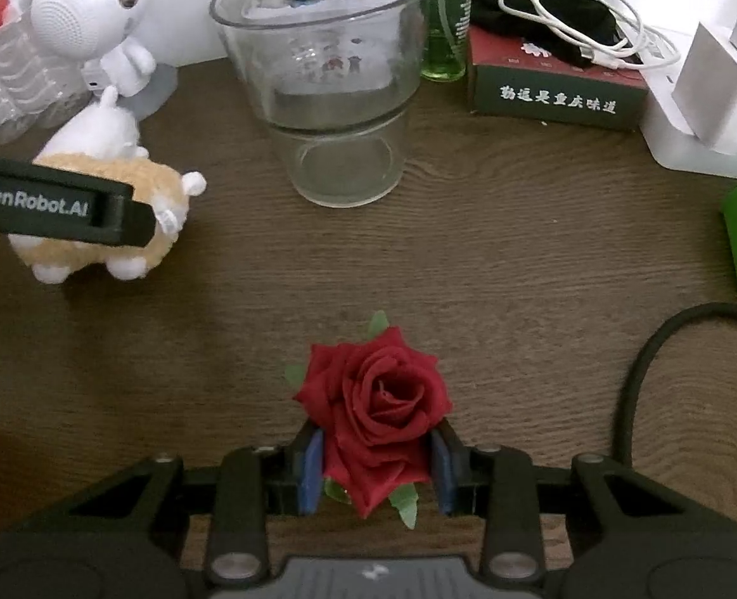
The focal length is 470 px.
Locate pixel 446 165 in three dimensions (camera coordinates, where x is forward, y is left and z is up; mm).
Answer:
(243, -41, 72)

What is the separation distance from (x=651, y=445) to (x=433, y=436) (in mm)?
109

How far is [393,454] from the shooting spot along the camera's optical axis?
0.417ft

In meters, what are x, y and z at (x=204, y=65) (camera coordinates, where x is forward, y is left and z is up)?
(0.323, 0.129, 0.184)

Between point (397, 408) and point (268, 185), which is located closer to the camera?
point (397, 408)

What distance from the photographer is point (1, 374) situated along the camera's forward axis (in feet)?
0.67

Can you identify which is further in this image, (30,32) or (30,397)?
(30,32)

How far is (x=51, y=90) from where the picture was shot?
29.2 centimetres

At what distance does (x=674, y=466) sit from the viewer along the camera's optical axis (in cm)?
15.6

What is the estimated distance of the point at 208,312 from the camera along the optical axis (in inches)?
8.30

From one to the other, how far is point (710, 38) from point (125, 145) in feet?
1.08

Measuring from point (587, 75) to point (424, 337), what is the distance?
0.18 m

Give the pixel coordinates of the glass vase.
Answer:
(324, 80)

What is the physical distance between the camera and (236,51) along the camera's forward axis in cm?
15.2

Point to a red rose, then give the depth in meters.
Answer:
(378, 410), 0.131 meters

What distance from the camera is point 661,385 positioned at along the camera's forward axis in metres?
0.17

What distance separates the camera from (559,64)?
0.23 m

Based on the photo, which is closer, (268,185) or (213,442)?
(213,442)

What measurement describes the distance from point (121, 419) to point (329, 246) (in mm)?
126
